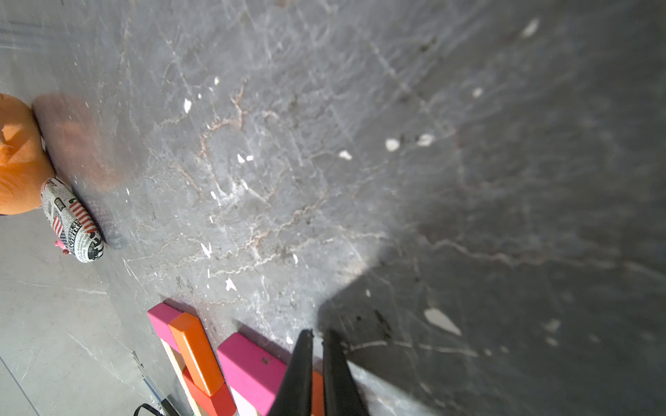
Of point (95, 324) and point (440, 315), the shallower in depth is point (440, 315).
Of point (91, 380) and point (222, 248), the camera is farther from point (91, 380).
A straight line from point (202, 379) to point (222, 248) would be 5.2 in long.
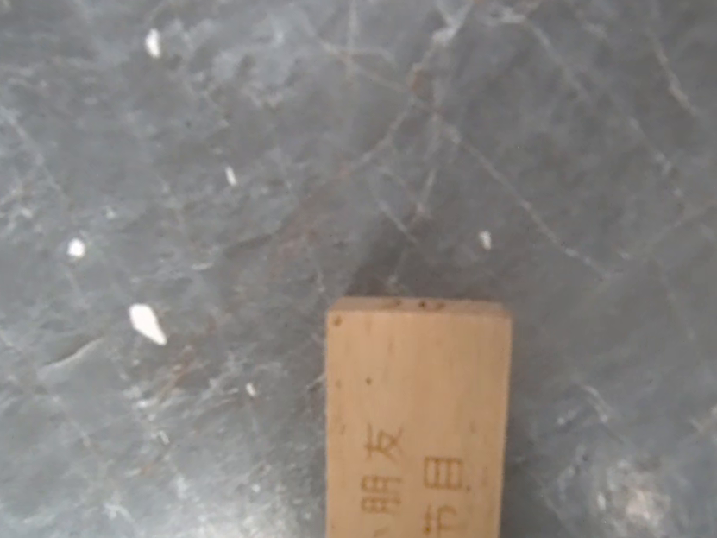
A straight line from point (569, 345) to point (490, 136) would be 1.3 in long.
